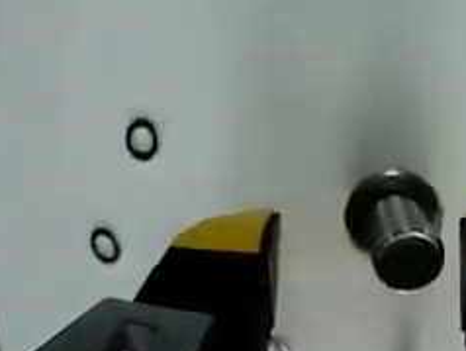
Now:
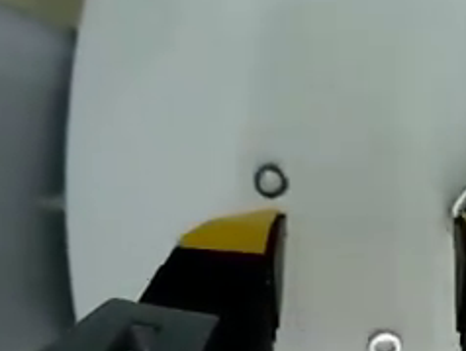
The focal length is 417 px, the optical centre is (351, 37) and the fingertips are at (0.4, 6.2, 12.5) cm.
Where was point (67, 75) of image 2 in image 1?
out of view
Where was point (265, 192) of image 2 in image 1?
[135, 151]
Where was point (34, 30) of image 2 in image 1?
out of view
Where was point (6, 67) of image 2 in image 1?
out of view
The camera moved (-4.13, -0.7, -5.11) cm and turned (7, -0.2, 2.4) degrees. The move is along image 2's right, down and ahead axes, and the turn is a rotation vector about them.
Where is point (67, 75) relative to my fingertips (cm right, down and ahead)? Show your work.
Same point in image 1: out of view, so can't triangulate
Depth ≈ 24.0 cm
Right of the camera ≈ -19.7 cm
Down from the camera ≈ 2.6 cm
Offset = (right, down, depth) - fingertips = (-19.7, 2.6, 24.0) - (0.4, 6.2, 12.5) = (-20.1, -3.6, 11.5) cm
Between the fingers? no
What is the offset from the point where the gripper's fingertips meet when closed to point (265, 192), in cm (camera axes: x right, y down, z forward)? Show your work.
Same point in image 1: (135, 151)
Lens distortion: too large to triangulate
Depth ≈ 20.6 cm
Right of the camera ≈ -4.6 cm
Down from the camera ≈ 8.2 cm
Offset = (right, down, depth) - fingertips = (-4.6, 8.2, 20.6) - (0.4, 6.2, 12.5) = (-5.0, 2.0, 8.1) cm
Between the fingers? no
